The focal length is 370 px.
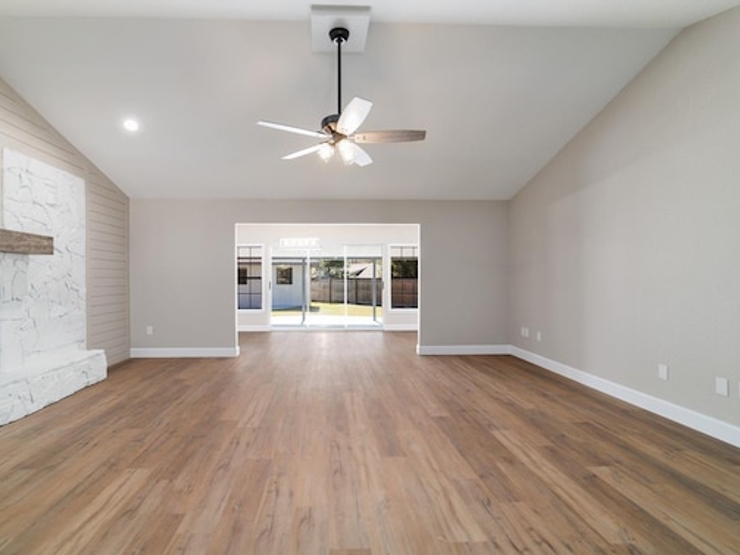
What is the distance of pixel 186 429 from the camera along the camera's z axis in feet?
9.46

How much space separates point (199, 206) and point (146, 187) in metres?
0.77

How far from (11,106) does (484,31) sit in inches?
180

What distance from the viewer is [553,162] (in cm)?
508

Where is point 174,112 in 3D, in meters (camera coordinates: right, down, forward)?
(-2.16, -1.80, 3.85)

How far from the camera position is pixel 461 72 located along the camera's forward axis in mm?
3684

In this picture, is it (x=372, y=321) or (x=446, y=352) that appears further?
(x=372, y=321)

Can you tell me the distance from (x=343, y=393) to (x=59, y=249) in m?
3.63

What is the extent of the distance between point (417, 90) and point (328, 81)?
2.99 feet

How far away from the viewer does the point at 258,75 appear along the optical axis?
3.50m

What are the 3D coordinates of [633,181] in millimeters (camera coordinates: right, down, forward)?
(2518, -924, 3847)

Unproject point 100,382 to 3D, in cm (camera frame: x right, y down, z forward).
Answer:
(-322, 125, 407)

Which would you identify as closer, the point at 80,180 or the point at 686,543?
the point at 686,543

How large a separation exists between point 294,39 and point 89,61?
1.94 m

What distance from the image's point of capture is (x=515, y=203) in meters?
6.04

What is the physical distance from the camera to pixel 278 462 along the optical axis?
7.92ft

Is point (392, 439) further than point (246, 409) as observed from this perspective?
No

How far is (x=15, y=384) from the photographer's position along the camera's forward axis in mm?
2922

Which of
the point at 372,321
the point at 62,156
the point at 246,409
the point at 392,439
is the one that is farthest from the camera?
the point at 372,321

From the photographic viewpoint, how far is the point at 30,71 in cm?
322

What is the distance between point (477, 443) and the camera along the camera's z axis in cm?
283

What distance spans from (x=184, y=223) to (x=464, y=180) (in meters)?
4.30

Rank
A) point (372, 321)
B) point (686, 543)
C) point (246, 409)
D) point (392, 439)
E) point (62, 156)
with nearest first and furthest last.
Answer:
point (686, 543)
point (392, 439)
point (246, 409)
point (62, 156)
point (372, 321)
